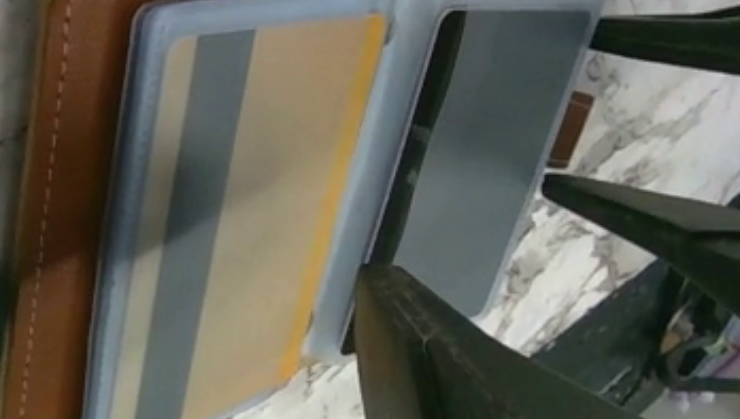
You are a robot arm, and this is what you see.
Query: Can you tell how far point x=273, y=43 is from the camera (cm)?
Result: 15.2 centimetres.
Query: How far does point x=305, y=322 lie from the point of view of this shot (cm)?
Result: 20.1 centimetres.
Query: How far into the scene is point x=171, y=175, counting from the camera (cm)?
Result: 14.8 centimetres.
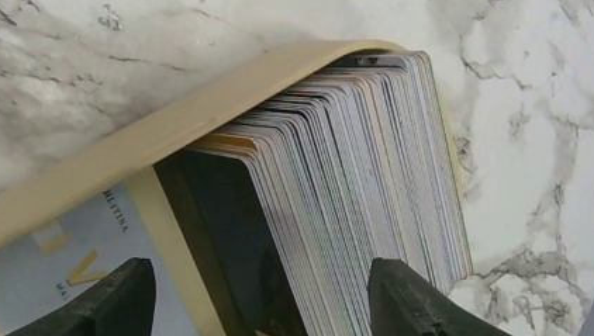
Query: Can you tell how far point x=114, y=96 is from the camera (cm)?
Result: 19.5 centimetres.
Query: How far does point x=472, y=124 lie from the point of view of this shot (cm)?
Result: 29.3 centimetres.
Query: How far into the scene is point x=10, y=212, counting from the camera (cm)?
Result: 15.8 centimetres.
